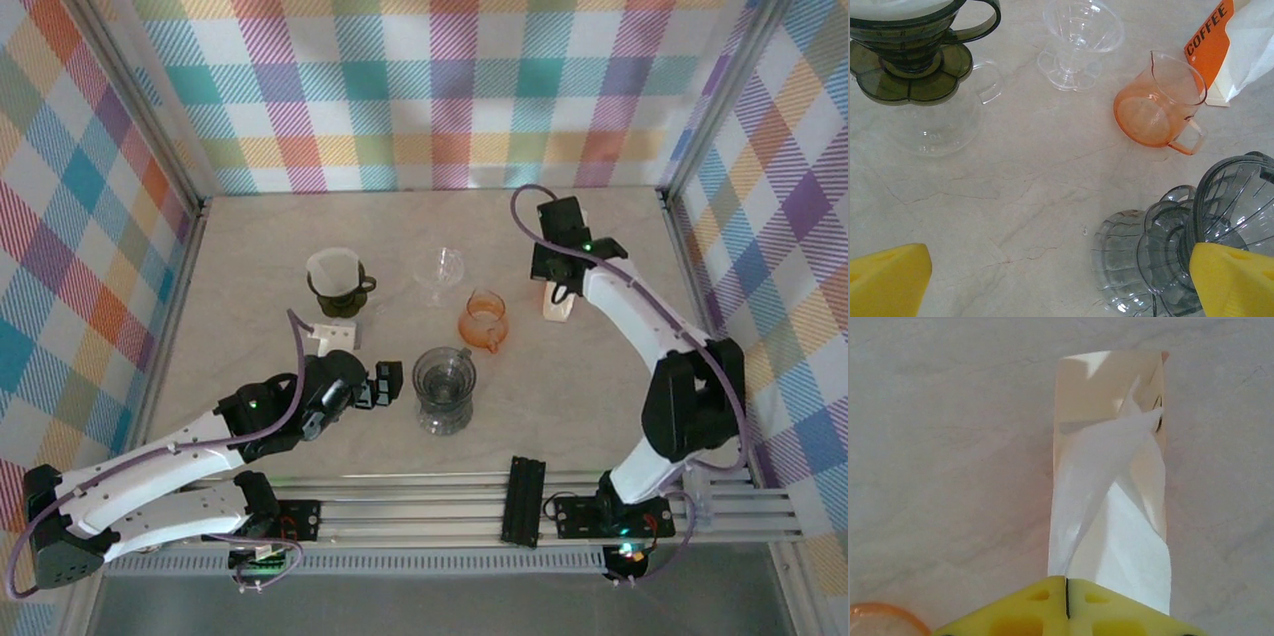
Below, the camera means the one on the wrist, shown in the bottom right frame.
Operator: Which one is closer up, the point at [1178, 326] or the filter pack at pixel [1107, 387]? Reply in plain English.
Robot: Looks like the filter pack at pixel [1107, 387].
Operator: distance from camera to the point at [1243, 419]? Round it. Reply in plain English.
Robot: It's roughly 28 cm from the lens.
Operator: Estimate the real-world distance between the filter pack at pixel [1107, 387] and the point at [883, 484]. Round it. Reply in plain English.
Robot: Roughly 18 cm in a straight line.
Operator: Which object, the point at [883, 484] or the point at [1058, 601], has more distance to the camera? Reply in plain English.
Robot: My answer is the point at [883, 484].
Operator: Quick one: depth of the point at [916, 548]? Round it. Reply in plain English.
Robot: The camera is 25 cm from the point at [916, 548].
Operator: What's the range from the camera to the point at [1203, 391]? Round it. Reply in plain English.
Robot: Around 28 cm.
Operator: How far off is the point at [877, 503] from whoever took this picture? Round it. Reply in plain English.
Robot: The point at [877, 503] sits about 26 cm away.
